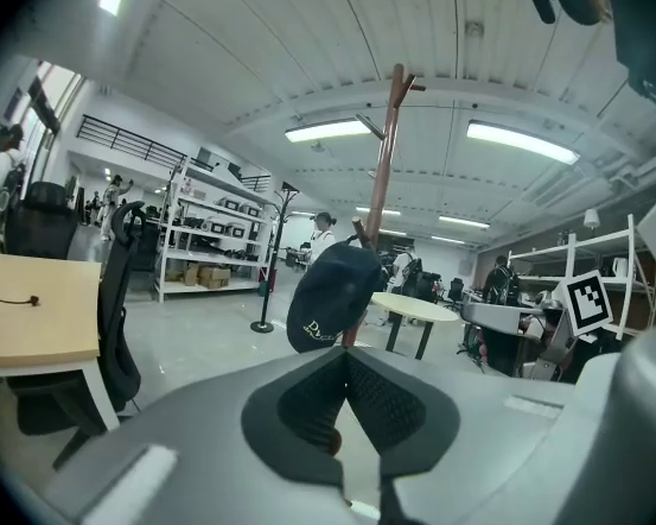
the depth at the spot at <279, 137> (feet)? Number only. 9.0
Between the rack near <382, 160> and the cap near <328, 299>, what's the distance (feet)? Number only. 1.1
For this image, determine the depth of the rack near <382, 160>. [feet] Number only. 1.2
